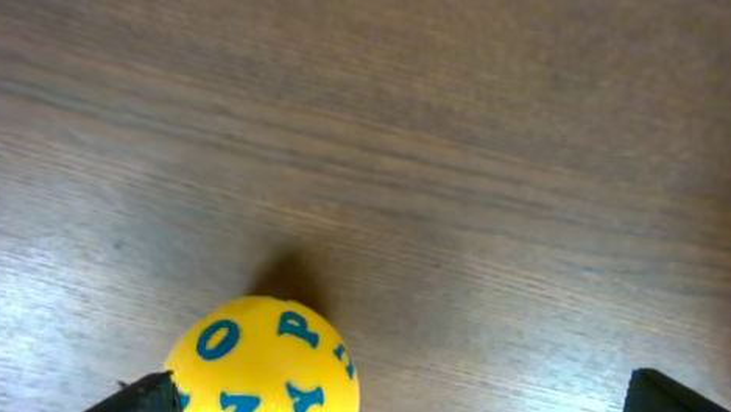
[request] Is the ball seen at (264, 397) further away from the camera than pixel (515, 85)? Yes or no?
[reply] no
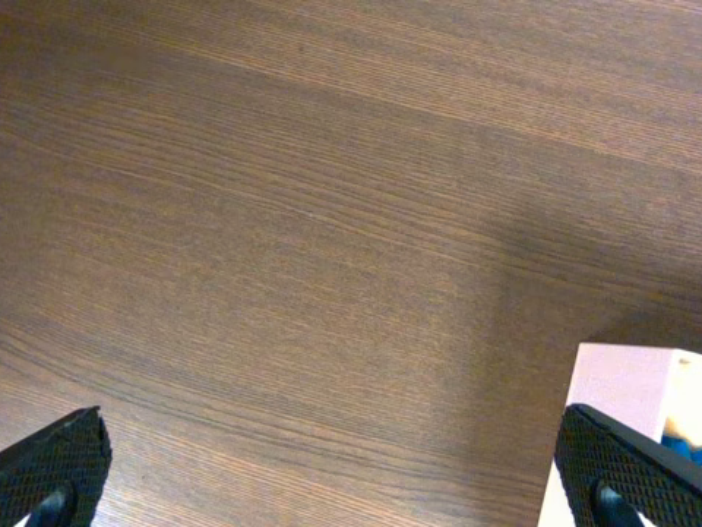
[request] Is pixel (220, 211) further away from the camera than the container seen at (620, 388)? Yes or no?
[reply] yes
